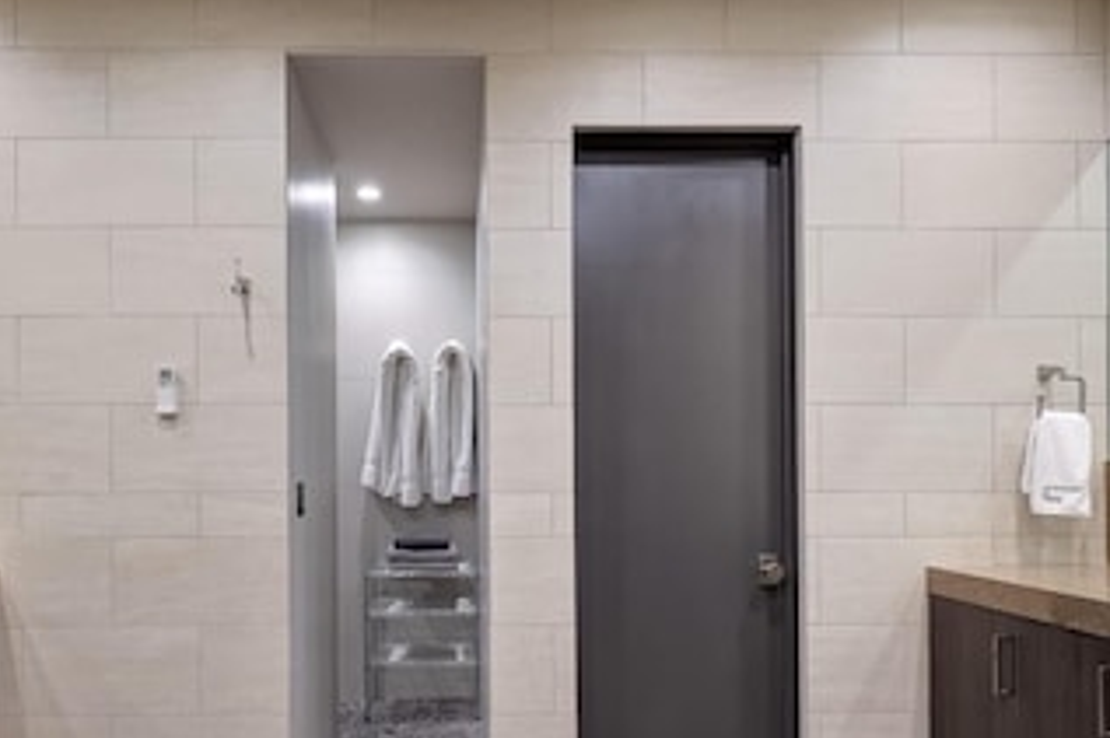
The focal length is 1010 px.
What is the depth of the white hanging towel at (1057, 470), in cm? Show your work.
Opposite edges: (1057, 409), (1057, 518)
Real span ~ 32.2 cm
Span in pixels = 518 - 409 = 109 px
Depth = focal length * real span / span in pixels = 1010 * 32.2 / 109 = 298.4 cm
